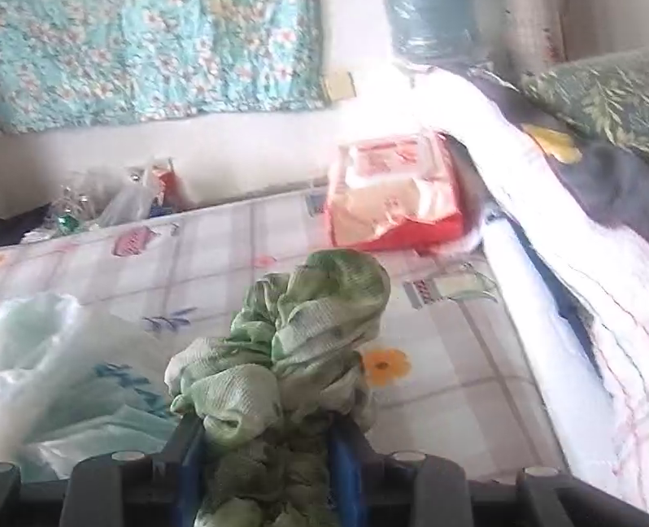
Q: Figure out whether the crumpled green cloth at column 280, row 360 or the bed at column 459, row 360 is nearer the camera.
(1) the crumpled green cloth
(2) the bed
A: 1
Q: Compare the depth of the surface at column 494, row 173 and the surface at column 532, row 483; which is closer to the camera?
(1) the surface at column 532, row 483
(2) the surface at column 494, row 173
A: 1
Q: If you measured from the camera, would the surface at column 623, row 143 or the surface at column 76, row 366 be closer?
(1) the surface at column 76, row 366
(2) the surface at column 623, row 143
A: 1
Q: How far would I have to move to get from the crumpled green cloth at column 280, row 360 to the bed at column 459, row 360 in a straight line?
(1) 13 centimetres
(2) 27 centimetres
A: 2
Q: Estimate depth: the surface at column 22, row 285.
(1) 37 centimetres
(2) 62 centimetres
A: 2
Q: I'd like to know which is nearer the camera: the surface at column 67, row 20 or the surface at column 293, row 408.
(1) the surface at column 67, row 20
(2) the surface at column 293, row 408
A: 2
